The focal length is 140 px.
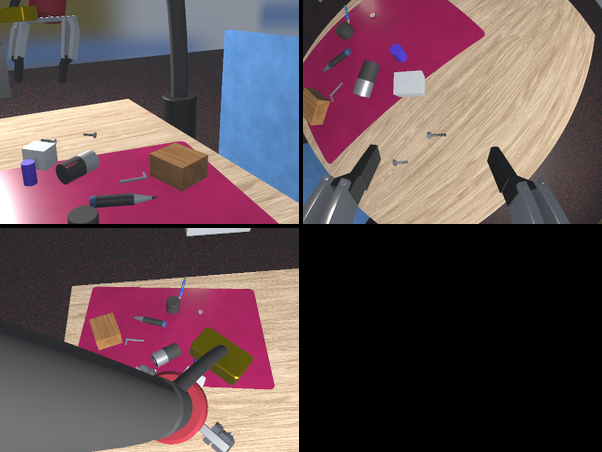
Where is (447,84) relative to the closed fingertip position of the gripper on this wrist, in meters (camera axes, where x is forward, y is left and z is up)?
(0.127, -0.005, 0.080)

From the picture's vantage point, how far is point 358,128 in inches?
8.48

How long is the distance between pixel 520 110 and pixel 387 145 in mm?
249

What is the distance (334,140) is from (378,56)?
0.20 meters

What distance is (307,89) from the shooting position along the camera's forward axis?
16.9 centimetres

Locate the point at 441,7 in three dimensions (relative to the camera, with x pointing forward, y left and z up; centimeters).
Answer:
(23.1, 1.5, 21.7)

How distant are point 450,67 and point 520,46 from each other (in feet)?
0.51

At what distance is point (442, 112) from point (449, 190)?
0.479 feet

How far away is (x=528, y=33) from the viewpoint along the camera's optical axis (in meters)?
0.25

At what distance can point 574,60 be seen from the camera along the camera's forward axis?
0.26 m

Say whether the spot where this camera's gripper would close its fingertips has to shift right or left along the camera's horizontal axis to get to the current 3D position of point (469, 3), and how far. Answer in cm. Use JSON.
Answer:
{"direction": "right", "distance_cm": 6.0}

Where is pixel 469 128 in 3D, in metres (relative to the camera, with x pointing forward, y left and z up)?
(0.233, -0.029, -0.028)

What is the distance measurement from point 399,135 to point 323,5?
80.27 inches

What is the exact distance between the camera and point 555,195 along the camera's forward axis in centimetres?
92.5

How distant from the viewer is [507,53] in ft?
0.79

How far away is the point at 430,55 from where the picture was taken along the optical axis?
228 millimetres

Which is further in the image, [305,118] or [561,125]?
[561,125]

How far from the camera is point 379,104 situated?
0.721 feet

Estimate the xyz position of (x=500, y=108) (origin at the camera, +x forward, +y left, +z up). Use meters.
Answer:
(0.238, -0.086, 0.007)

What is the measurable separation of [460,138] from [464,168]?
0.190 ft

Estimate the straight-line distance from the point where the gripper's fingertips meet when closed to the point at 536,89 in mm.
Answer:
246

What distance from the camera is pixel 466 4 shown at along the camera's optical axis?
0.24m
